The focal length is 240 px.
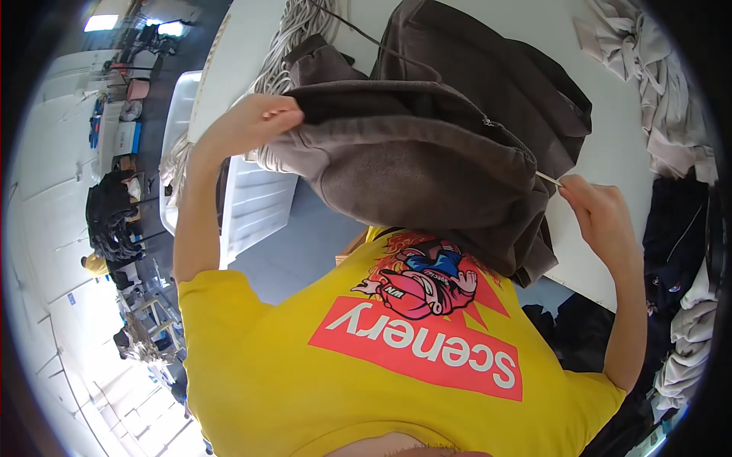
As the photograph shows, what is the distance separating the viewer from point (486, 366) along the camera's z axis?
0.173 meters

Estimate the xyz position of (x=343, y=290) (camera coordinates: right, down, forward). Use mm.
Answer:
(-24, 58, 257)

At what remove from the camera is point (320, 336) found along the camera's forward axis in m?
0.193

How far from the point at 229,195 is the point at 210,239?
26.19 inches

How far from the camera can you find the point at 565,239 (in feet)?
1.147

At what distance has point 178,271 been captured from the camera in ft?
0.814

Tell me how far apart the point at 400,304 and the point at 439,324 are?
45 mm

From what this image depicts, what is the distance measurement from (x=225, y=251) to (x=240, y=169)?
0.378 m

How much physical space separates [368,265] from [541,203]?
254 mm

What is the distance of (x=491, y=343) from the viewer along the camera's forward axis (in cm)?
19.8

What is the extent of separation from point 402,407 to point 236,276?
0.892ft

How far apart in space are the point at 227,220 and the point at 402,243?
821 millimetres

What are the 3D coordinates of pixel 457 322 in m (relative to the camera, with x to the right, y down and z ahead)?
(0.094, 0.086, 0.218)

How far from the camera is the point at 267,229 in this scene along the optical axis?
130.6cm

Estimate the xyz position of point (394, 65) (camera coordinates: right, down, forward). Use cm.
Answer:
(5.1, -30.9, 33.1)

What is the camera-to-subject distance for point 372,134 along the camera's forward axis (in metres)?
0.237

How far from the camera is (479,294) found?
258 millimetres

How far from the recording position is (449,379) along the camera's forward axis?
0.166 m
